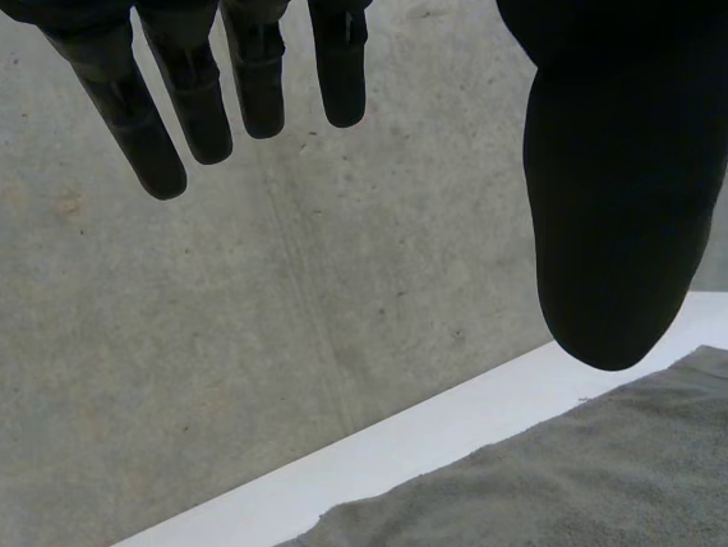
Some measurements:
Operator: Report the depth value at the surface at (1, 36).
A: 129 mm B: 269 mm C: 61 mm D: 563 mm
Robot: D
Operator: Check whether the distance from the camera to the surface at (360, 141) is below 570 mm.
A: Yes B: No
Robot: B
Operator: quick q: the surface at (303, 516) under 240 mm from the cam?
A: Yes B: No
Robot: B
Operator: Give me the range from the camera to the surface at (415, 229).
A: 371 mm B: 1581 mm C: 766 mm D: 3264 mm
Robot: C
Operator: Let me know the depth of the surface at (314, 253).
A: 1410 mm B: 997 mm C: 705 mm D: 498 mm
Robot: C
Operator: Which of the surface at (37, 272) and the surface at (363, 395) is at the front, depth-wise?
A: the surface at (363, 395) B: the surface at (37, 272)
Robot: B
